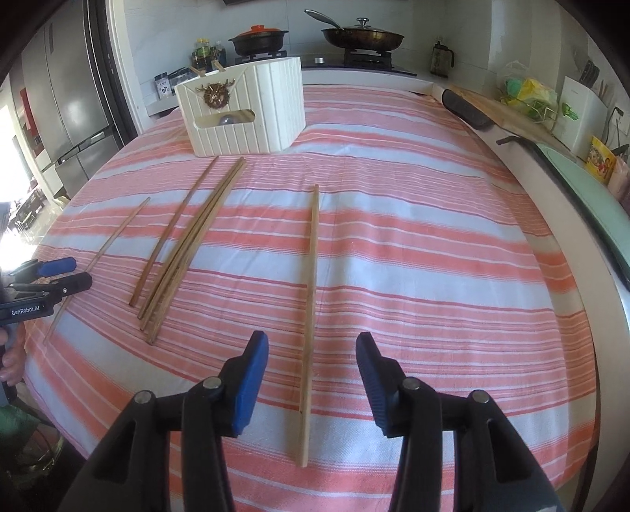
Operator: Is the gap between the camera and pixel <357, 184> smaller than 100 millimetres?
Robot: No
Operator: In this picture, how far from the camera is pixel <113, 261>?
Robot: 195 millimetres
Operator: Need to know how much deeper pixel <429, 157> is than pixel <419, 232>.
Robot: 79 millimetres
